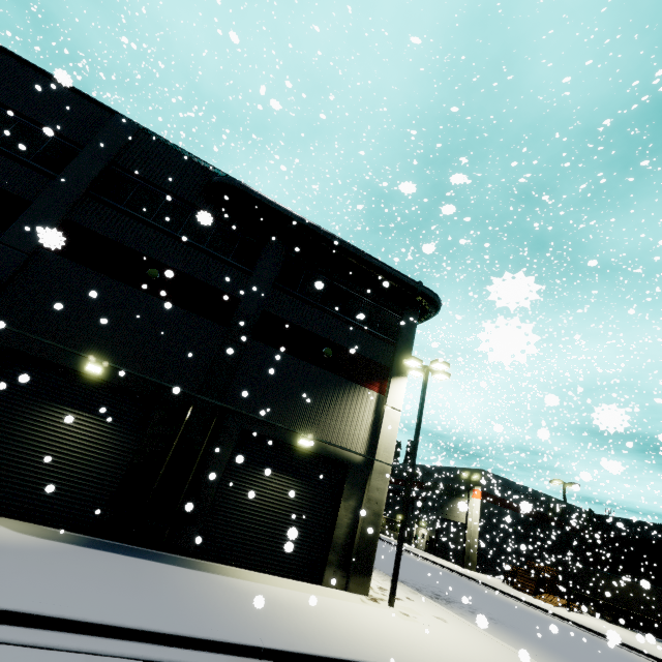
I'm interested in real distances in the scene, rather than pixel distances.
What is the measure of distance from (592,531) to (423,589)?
4338 cm

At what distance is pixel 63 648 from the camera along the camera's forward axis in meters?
5.21

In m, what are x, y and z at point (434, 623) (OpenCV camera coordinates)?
(3.77, 10.59, 12.00)

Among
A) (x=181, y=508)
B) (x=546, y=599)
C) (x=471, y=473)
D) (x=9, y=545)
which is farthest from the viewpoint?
(x=471, y=473)

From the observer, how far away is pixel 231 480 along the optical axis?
493 inches

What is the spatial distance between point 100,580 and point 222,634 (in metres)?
3.10

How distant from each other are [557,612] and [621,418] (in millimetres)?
34200

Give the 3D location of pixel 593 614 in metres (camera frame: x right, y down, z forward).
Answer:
(22.91, 24.81, 28.92)

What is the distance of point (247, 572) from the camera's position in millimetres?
11188

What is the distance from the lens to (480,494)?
40000mm

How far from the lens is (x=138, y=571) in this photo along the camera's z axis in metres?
8.47

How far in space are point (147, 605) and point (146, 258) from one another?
1135 centimetres

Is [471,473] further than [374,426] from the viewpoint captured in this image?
Yes

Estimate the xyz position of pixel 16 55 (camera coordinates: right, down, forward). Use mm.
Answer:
(-12616, -11041, 13258)

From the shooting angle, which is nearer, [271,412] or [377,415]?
[271,412]

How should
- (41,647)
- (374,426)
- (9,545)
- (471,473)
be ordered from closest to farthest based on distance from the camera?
1. (41,647)
2. (9,545)
3. (374,426)
4. (471,473)

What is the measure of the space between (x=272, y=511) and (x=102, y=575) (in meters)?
6.13

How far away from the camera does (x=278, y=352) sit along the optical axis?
47.5ft

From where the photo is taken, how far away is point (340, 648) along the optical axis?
764 centimetres

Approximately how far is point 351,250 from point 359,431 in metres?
8.60

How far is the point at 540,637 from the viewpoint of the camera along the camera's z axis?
15.6 m

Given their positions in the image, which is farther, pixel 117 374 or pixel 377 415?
pixel 377 415

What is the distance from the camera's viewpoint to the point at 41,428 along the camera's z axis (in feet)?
34.9
